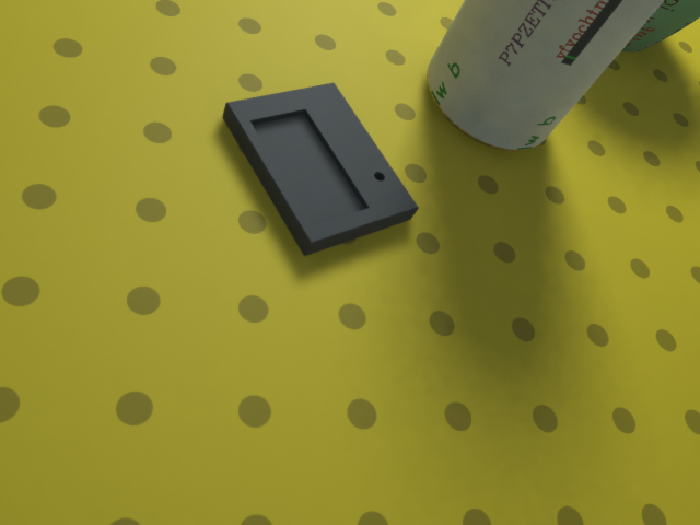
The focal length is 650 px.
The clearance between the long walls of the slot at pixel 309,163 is 2.8 centimetres.
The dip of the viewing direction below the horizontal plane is 53°.
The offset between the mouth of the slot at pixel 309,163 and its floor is 0.3 centimetres.
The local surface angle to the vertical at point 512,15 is 0°.
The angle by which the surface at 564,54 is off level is 90°.
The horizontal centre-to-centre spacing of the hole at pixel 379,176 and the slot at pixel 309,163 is 3.2 centimetres.
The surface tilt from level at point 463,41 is 90°.
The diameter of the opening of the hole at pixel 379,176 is 0.5 centimetres.
